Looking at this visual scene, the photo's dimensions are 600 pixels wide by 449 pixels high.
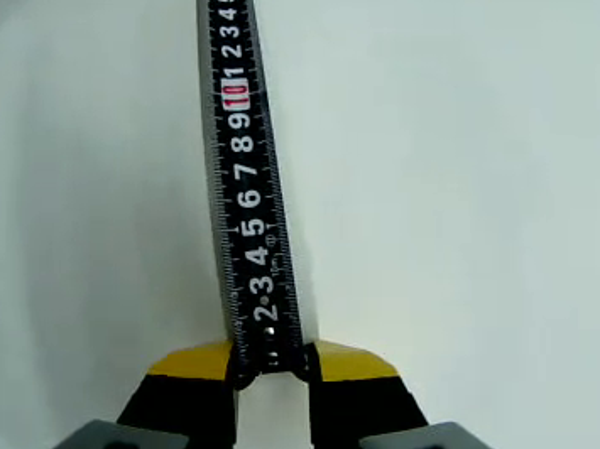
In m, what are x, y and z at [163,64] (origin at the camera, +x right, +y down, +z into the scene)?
(-0.059, -0.068, 0.135)

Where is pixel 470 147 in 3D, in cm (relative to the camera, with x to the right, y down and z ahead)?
(7.7, -3.2, 14.5)

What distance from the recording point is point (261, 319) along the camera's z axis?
0.118 meters

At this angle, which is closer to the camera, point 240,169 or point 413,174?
point 240,169

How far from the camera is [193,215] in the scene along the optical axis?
13.3 centimetres

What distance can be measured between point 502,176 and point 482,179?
12mm

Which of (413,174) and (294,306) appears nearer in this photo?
(294,306)

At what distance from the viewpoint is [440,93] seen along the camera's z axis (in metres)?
0.145

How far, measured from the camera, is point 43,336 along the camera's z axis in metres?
0.124

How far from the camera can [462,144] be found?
5.69 inches

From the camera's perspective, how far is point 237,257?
11.8cm

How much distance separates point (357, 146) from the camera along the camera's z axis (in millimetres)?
140

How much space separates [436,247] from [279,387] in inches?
3.30

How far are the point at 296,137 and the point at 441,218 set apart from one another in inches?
2.71

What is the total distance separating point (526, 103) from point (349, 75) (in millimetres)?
97

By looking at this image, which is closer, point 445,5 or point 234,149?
point 234,149

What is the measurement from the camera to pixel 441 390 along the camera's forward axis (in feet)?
0.452

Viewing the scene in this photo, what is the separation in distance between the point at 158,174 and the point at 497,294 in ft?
0.507

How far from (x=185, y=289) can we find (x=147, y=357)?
34 mm

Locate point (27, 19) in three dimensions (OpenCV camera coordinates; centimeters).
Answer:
(-14.9, -10.9, 13.0)

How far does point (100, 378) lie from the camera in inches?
4.94
